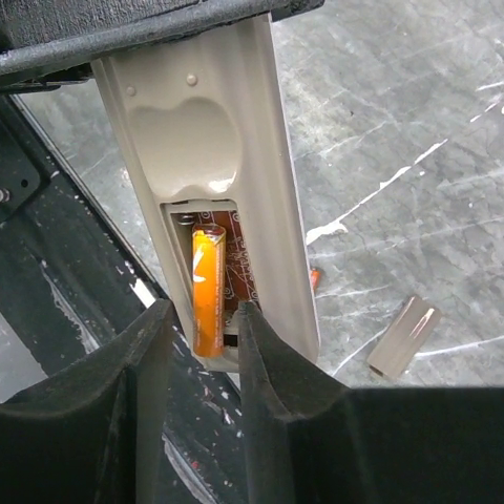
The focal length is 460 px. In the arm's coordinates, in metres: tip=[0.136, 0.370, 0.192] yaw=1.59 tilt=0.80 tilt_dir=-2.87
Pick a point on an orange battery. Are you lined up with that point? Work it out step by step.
Orange battery: at (210, 233)
Spot straight below the gripper: (202, 307)
Offset right in the picture ≈ 0.005 m
Offset up in the picture ≈ 0.025 m
Picture right, in the arm's axes = (cos(yaw), sin(yaw)) = (cos(1.59), sin(1.59)) = (-0.019, 1.000)
Picture up, in the arm's axes = (-sin(yaw), cos(yaw)) = (-1.000, -0.019)
Move = offset right * picture right + offset up * picture up = 0.005 * (-0.019, 1.000) + 0.025 * (-1.000, -0.019) = (-0.025, 0.005) m
Target = tip + move = (0.136, 0.370) + (-0.025, 0.005) = (0.111, 0.375) m
Length of the move = sqrt((-0.025)^2 + 0.005^2) = 0.025 m
Lined up (within 0.02 m)? 0.025 >= 0.02, so no
